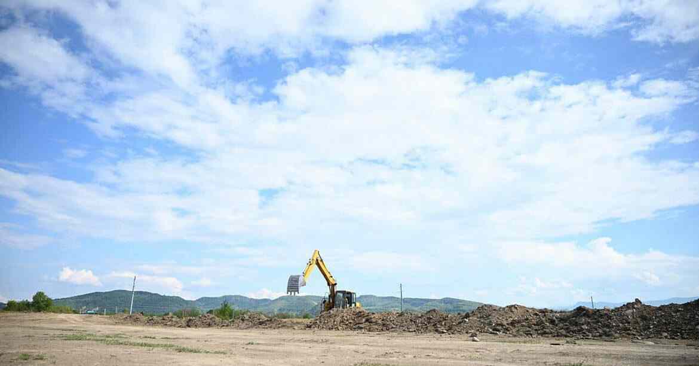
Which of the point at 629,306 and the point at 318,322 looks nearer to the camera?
the point at 629,306

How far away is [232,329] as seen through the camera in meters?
40.6

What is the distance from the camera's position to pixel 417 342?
24.5 meters

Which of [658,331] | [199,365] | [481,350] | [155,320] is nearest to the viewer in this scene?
[199,365]

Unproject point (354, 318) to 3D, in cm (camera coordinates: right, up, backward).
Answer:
(43, -1149, -3953)

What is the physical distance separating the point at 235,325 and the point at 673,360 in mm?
35806

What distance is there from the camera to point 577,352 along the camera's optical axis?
59.5ft

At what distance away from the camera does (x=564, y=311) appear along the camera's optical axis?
33969 mm

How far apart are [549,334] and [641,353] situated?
9625mm

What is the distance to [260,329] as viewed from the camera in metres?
39.9

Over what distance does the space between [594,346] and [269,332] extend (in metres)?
23.5

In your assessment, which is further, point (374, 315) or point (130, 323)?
point (130, 323)

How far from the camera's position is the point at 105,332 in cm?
3077

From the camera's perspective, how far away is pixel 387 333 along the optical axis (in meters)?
32.8

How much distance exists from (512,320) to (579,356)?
1482 cm

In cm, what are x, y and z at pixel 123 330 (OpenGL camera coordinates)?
(-1702, -1108, -3503)

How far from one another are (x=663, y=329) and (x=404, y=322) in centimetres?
1699

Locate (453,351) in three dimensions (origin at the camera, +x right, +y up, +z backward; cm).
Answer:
(435, -706, -1953)

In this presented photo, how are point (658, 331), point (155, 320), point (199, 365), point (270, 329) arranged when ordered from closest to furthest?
point (199, 365) < point (658, 331) < point (270, 329) < point (155, 320)

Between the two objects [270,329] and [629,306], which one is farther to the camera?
[270,329]

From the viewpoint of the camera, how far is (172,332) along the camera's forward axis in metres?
34.0

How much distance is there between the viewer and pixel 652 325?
85.0ft

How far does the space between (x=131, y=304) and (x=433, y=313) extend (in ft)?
137
